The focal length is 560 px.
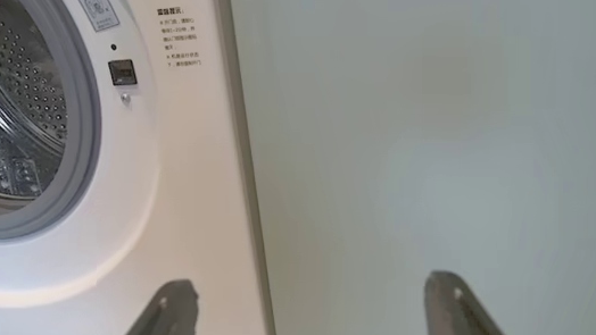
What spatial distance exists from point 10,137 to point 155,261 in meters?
0.211

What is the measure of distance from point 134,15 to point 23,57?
0.606ft

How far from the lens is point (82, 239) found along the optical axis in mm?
594

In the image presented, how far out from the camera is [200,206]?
534mm

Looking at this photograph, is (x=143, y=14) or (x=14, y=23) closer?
(x=143, y=14)

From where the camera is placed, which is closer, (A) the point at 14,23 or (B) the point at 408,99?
(B) the point at 408,99

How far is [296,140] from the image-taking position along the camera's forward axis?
0.494 meters

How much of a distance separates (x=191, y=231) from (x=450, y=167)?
0.832ft

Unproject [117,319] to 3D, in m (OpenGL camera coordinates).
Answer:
(-0.201, -0.170, -0.612)

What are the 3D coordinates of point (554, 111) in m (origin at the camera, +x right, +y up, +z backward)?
(0.208, 0.045, -0.454)

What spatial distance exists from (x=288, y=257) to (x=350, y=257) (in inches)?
2.43

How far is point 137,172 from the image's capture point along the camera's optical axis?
54.7cm

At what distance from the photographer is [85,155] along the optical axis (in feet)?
1.801

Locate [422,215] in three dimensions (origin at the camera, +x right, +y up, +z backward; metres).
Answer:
(0.113, -0.044, -0.507)

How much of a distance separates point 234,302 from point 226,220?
0.328 ft

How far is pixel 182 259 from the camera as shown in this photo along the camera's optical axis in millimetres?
565

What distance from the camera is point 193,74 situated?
1.576ft

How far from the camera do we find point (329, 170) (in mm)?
502

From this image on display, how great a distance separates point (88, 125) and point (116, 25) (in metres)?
0.102

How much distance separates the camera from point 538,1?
1.388 ft
